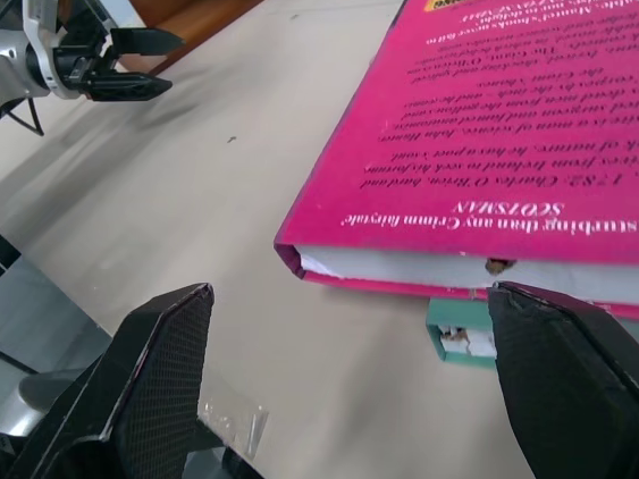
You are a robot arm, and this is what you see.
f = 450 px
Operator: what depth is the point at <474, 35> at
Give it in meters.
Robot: The depth is 0.228 meters.
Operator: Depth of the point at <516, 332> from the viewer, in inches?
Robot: Roughly 3.4 inches.
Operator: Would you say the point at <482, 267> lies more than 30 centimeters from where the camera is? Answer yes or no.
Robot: no
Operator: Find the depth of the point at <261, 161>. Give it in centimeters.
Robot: Somewhere near 33.5 centimeters.
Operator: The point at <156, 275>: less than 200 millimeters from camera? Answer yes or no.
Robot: no
